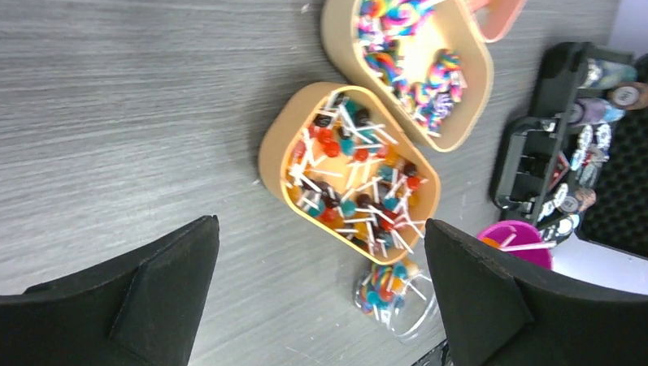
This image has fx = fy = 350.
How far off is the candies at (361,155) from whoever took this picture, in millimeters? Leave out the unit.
304

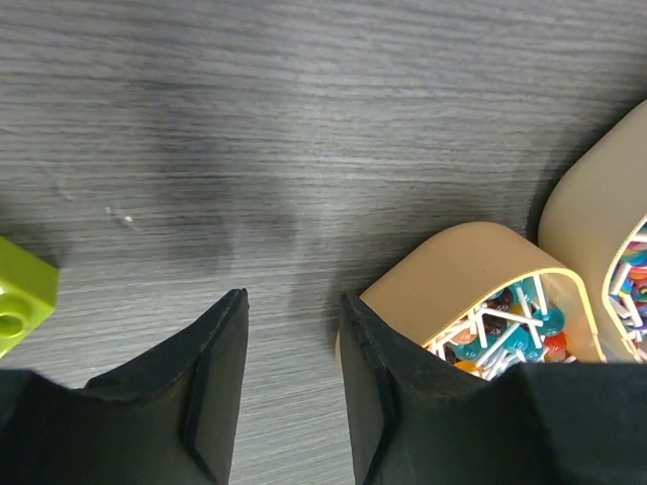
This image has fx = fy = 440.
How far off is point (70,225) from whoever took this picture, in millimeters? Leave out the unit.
125

